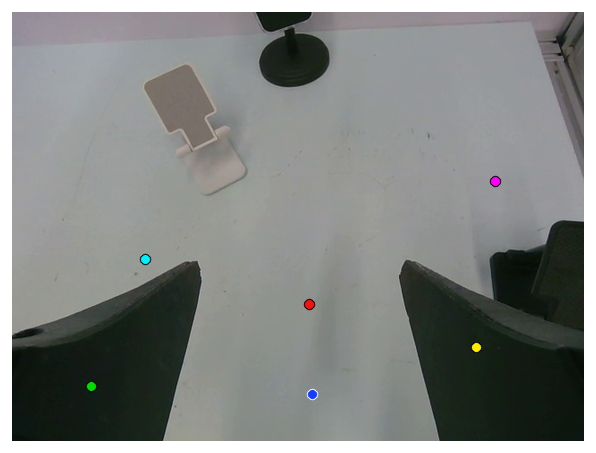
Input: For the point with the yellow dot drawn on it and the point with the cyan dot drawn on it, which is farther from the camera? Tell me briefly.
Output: The point with the cyan dot drawn on it is farther.
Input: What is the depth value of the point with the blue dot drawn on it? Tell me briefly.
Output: Around 33 centimeters.
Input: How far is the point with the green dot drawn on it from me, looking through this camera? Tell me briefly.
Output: It's 7 centimeters away.
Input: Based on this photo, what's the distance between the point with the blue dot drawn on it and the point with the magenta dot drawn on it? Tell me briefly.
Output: ~32 centimeters
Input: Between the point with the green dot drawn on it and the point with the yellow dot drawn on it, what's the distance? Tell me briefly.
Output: Somewhere around 9 centimeters.
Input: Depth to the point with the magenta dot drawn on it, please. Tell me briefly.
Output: Somewhere near 42 centimeters.
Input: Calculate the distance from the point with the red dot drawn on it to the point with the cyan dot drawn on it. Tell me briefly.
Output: approx 21 centimeters
